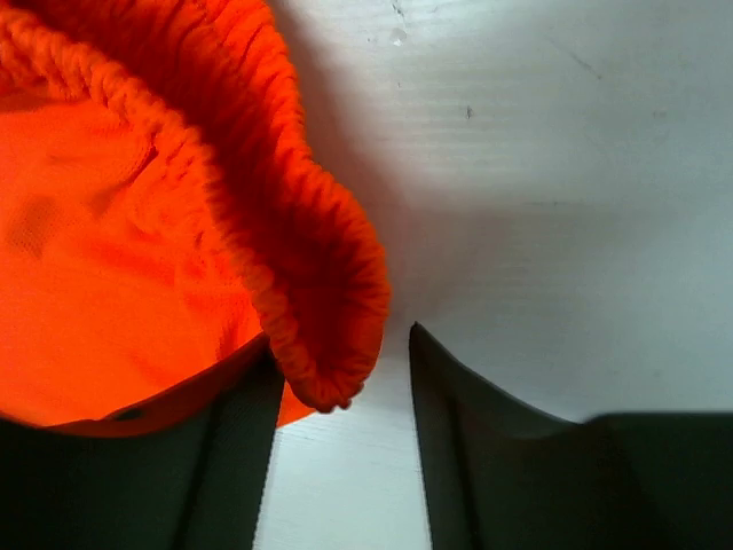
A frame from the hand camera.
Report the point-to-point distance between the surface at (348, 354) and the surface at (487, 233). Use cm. About 5 centimeters, straight-line.
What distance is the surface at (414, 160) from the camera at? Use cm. About 12 centimeters.
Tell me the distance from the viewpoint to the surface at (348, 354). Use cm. Around 13 centimeters.
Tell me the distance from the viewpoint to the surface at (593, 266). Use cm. The depth is 12 centimeters.
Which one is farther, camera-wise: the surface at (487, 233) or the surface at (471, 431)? The more distant is the surface at (487, 233).
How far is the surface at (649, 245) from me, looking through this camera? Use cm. 11 centimeters from the camera.
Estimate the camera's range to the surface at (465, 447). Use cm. The camera is 7 centimeters from the surface at (465, 447).
